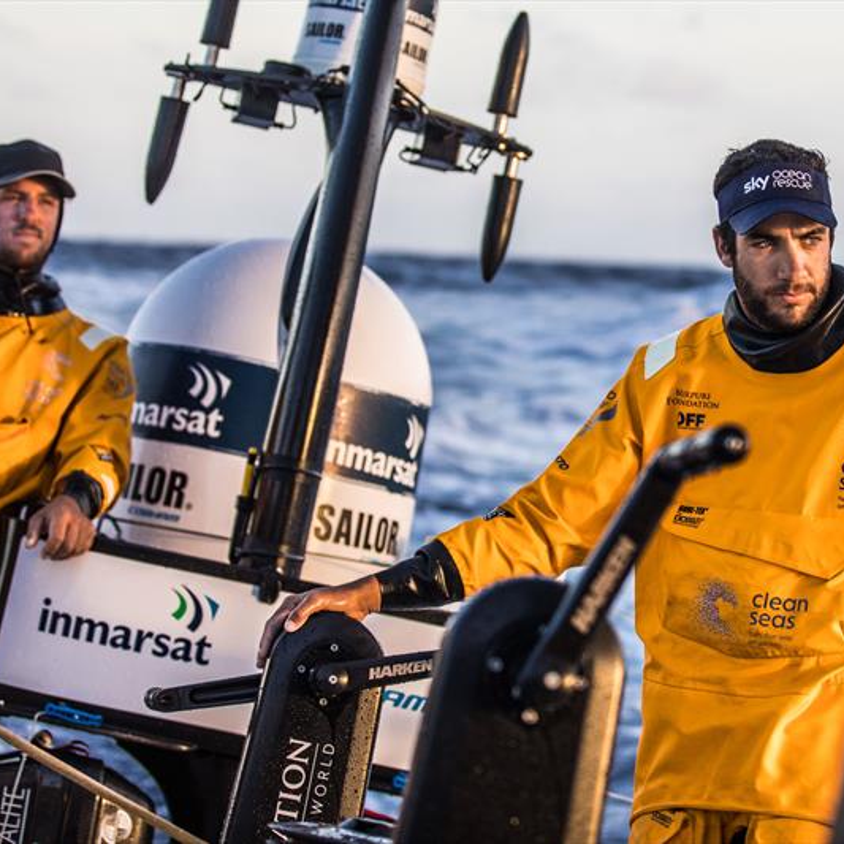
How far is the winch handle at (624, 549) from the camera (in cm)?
211.7
